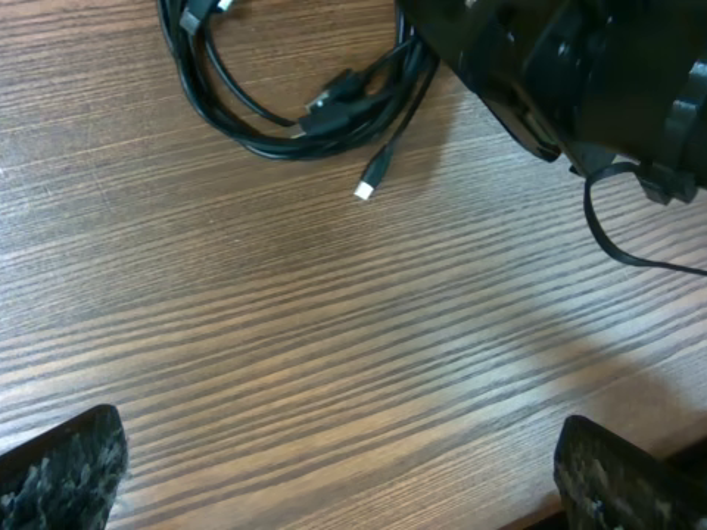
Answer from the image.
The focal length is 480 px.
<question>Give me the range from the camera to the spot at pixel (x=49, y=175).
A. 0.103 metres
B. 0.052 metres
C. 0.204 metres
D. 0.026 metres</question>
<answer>C</answer>
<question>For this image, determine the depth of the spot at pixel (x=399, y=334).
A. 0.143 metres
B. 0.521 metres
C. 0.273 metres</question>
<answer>C</answer>
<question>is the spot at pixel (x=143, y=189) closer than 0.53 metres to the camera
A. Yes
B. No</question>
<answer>A</answer>
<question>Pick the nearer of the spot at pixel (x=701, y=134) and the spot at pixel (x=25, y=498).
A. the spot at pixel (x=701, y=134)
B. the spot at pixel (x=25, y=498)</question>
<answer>B</answer>
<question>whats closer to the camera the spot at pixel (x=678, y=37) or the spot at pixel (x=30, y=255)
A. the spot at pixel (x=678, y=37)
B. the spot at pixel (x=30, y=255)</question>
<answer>A</answer>
